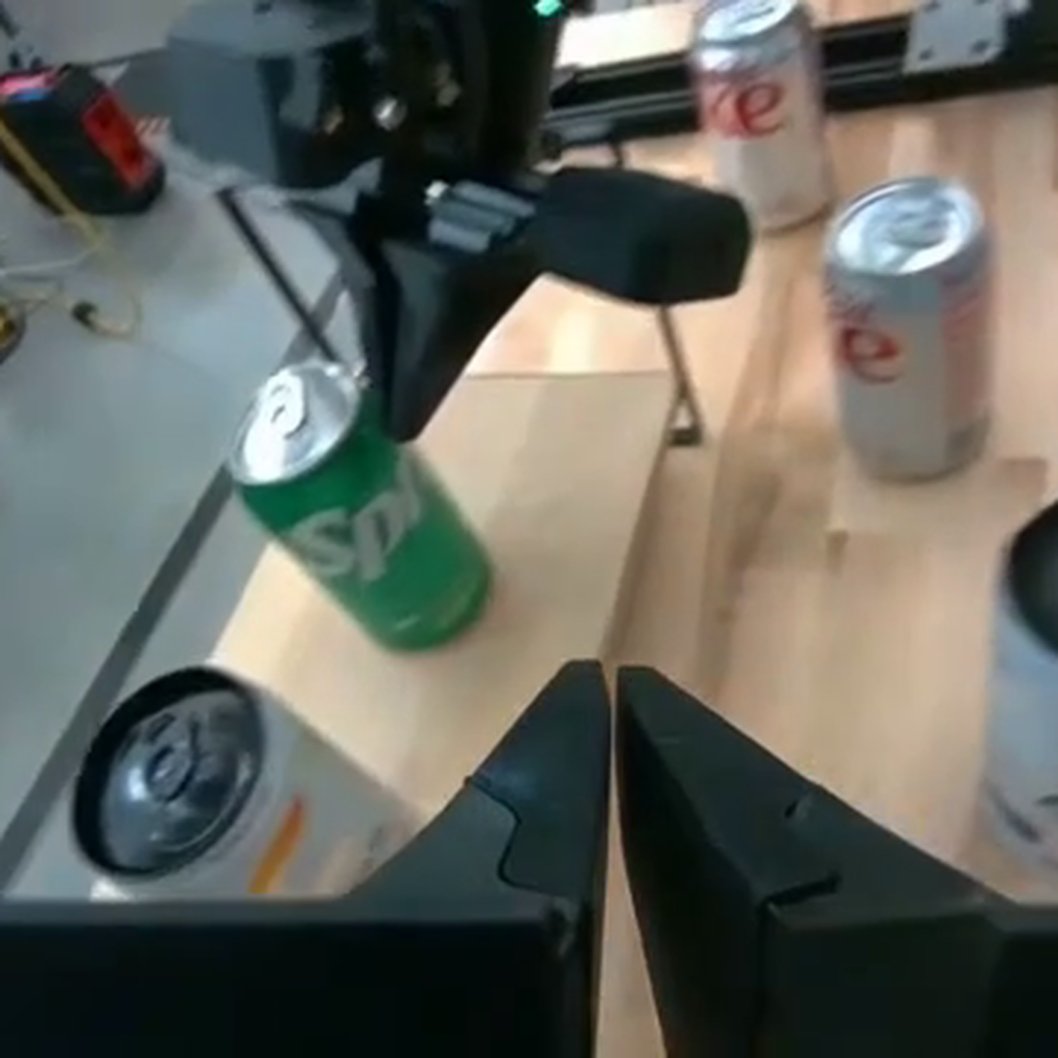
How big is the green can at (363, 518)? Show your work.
Actual span: about 13.0 cm
Endpoints: (259, 391), (456, 632)
Apparent span = sqrt((456 - 259)^2 + (632 - 391)^2) = 311 px
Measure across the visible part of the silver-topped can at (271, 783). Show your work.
Actual span: about 7.7 cm
Endpoints: (77, 783), (377, 783)
Apparent span = 377 - 77 = 300 px
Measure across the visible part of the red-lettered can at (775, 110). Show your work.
Actual span: about 6.2 cm
Endpoints: (704, 119), (821, 105)
Apparent span = sqrt((821 - 704)^2 + (119 - 105)^2) = 118 px
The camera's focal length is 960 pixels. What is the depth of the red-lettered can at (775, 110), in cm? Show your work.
Depth = focal length * actual span / apparent span = 960 * 6.2 / 118 = 50.4 cm
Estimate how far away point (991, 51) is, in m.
0.558
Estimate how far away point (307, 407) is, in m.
0.341
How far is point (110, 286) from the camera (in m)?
2.582
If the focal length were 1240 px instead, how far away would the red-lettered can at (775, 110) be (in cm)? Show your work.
Depth = focal length * actual span / apparent span = 1240 * 6.2 / 118 = 65.2 cm
